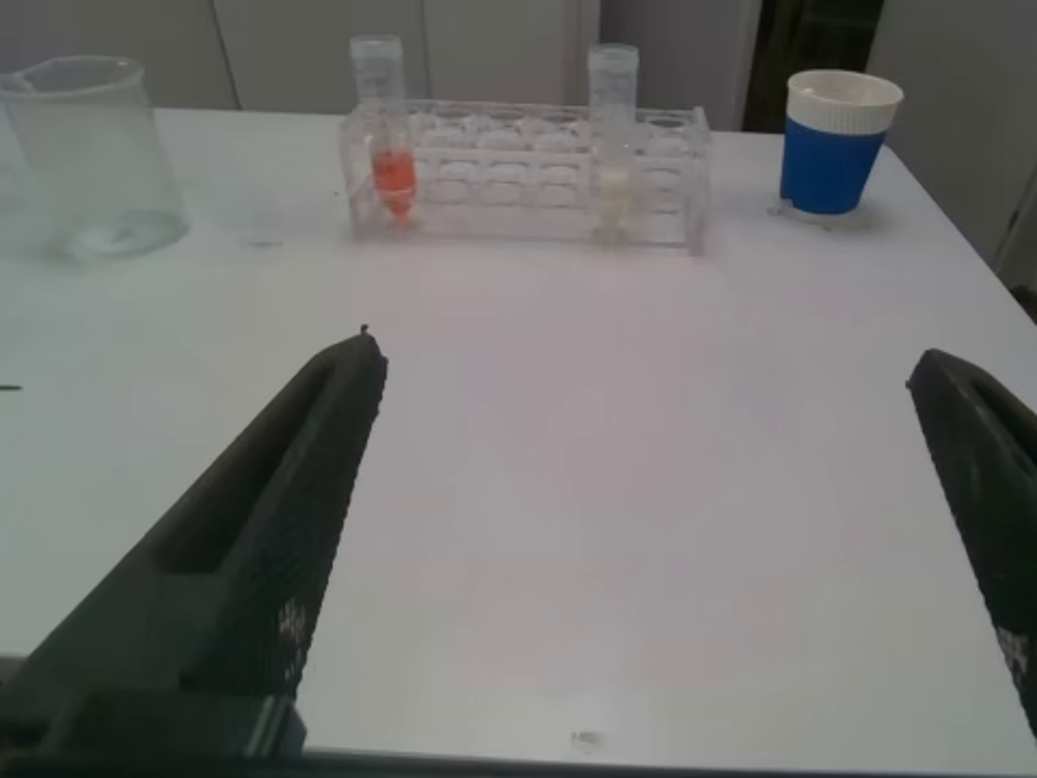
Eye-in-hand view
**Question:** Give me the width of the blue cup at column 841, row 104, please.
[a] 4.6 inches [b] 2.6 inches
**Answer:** b

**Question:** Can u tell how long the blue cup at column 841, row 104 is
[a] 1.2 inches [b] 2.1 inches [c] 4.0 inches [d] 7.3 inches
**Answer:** c

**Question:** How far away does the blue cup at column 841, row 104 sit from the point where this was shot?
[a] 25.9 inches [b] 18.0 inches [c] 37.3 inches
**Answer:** b

